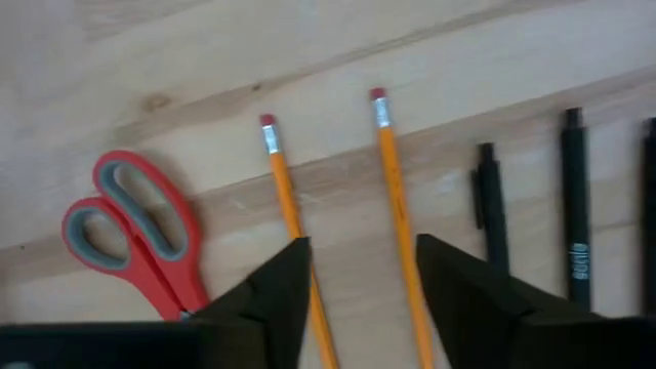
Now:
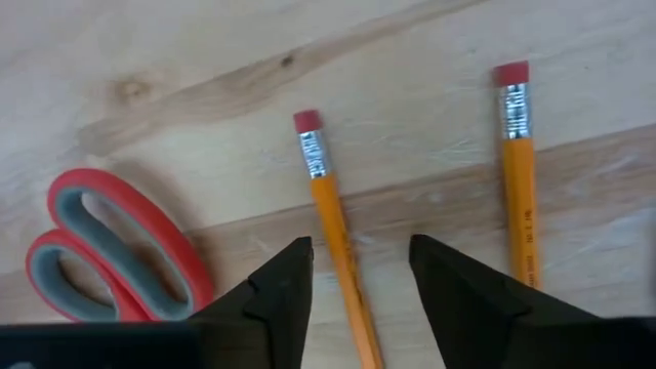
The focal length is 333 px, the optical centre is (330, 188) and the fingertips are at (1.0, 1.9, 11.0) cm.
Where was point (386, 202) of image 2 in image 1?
[315, 170]
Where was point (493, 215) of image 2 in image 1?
[378, 176]
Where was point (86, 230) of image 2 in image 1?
[118, 196]
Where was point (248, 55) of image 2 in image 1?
[231, 83]
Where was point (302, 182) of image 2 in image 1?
[263, 159]
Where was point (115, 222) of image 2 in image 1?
[137, 188]
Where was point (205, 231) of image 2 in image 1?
[199, 195]
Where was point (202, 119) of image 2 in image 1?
[202, 120]
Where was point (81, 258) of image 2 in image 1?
[107, 216]
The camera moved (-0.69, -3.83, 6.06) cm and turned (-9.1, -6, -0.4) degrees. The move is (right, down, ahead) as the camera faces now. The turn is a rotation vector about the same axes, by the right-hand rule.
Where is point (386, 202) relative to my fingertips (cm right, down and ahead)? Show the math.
Same point in image 1: (315, 170)
Lens distortion: small
Corrected for the turn = (315, 170) rotated by (9.1, 6, 0.4) degrees = (350, 116)
Disparity in y = 116 - 202 = -86 px
Pixels from centre = 116 - 188 = -72 px
Depth = (focal length × move down - pixels from centre × move ahead) / disparity = (333 × (-3.83) - (-72) × 6.06) / (-86) = (-1275.39 - (-436.32)) / (-86) = -839.07 / (-86) = 9.8 cm
Right of the camera = (x - centre x) × depth / focal length = (386 - 330) × 9.8 / 333 = 1.6 cm
Down from the camera = (y - centre y) × depth / focal length = (202 - 188) × 9.8 / 333 = 0.4 cm
From the fingertips = (right, down, depth) - fingertips = (1.6, 0.4, 9.8) - (1.0, 1.9, 11.0) = (0.6, -1.5, -1.2) cm
Between the fingers? maybe
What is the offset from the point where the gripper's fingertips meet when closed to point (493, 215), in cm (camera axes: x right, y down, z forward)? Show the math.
Same point in image 1: (378, 176)
Lens distortion: small
Corrected for the turn = (378, 176) rotated by (9.1, 6, 0.4) degrees = (416, 122)
Disparity in y = 122 - 215 = -93 px
Pixels from centre = 122 - 188 = -66 px
Depth = (focal length × move down - pixels from centre × move ahead) / disparity = (333 × (-3.83) - (-66) × 6.06) / (-93) = (-1275.39 - (-399.96)) / (-93) = -875.43 / (-93) = 9.4 cm
Right of the camera = (x - centre x) × depth / focal length = (493 - 330) × 9.4 / 333 = 4.6 cm
Down from the camera = (y - centre y) × depth / focal length = (215 - 188) × 9.4 / 333 = 0.8 cm
From the fingertips = (right, down, depth) - fingertips = (4.6, 0.8, 9.4) - (1.0, 1.9, 11.0) = (3.6, -1.1, -1.6) cm
Between the fingers? maybe
